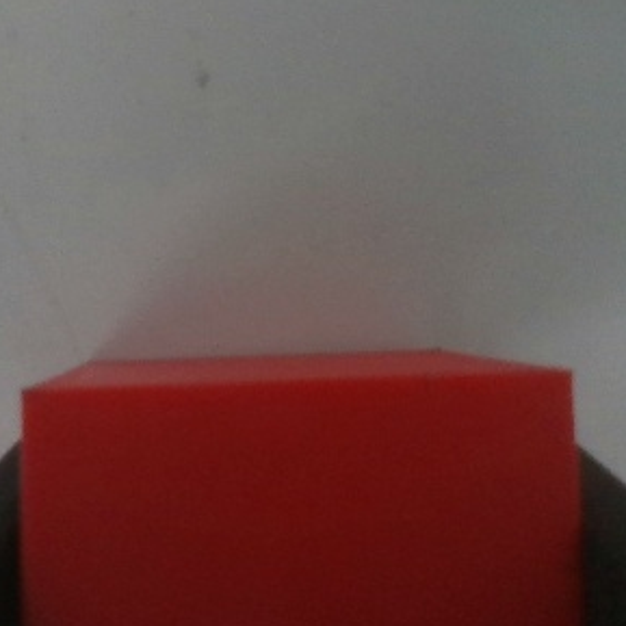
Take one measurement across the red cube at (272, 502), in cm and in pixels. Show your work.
True span ~ 5.3 cm
Endpoints: (22, 502), (579, 502)
Apparent span = 579 - 22 = 557 px
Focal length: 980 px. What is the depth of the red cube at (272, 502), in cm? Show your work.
Depth = focal length * true span / apparent span = 980 * 5.3 / 557 = 9.3 cm
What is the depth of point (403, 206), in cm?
13.9
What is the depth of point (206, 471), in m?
0.088
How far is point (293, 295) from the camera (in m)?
0.138
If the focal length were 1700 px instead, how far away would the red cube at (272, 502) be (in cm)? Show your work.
Depth = focal length * true span / apparent span = 1700 * 5.3 / 557 = 16.2 cm
